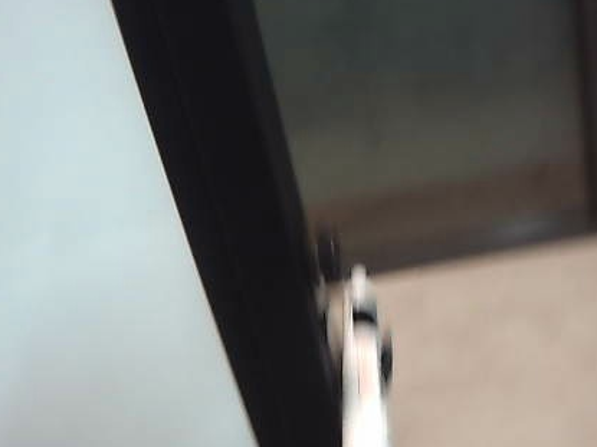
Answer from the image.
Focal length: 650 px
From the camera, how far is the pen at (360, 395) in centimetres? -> 22.1
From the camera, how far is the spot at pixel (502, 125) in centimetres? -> 174.1
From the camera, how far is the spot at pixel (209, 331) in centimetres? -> 22.5
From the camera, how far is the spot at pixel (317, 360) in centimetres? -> 21.1
